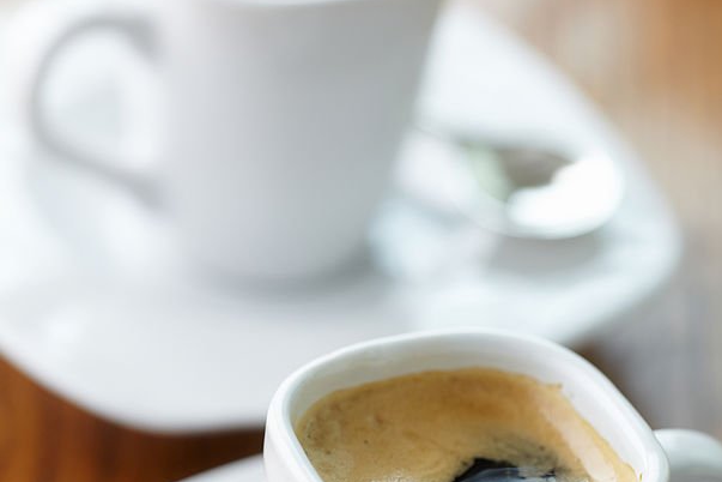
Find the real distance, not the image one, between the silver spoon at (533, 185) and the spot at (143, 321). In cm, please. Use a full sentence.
The spot at (143, 321) lies at a distance from the silver spoon at (533, 185) of about 9.6 cm.
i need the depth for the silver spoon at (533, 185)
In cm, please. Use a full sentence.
The distance from the camera to the silver spoon at (533, 185) comes out to 50.1 cm.
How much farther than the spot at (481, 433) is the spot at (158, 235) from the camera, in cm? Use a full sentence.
How much farther the spot at (158, 235) is than the spot at (481, 433) from the camera: 13.7 cm.
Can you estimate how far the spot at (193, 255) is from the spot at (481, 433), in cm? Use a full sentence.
The distance from the spot at (481, 433) to the spot at (193, 255) is 14.0 cm.
